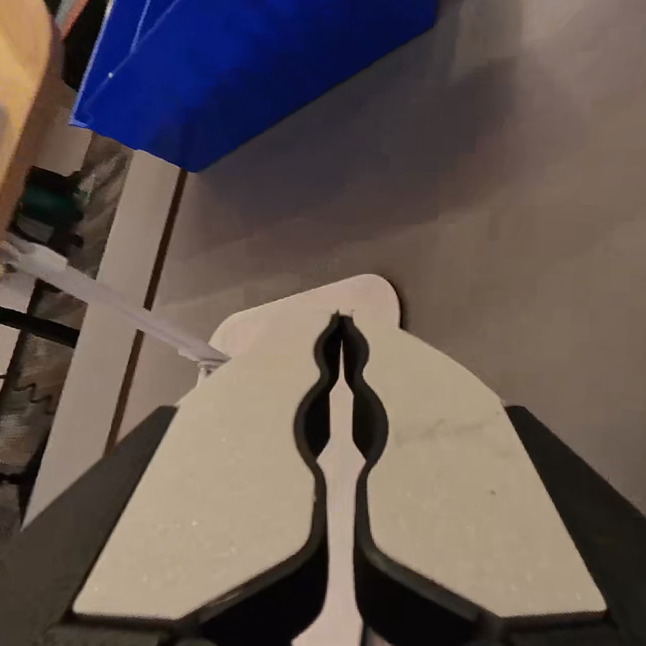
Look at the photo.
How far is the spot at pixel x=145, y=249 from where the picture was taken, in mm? 533 millimeters
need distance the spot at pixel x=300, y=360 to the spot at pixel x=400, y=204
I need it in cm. 18.4 centimeters
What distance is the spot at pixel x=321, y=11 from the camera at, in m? 0.301 meters
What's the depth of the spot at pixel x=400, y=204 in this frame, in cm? 27.3 centimeters
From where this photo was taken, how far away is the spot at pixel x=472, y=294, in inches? 8.6 inches
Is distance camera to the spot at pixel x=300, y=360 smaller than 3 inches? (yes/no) no
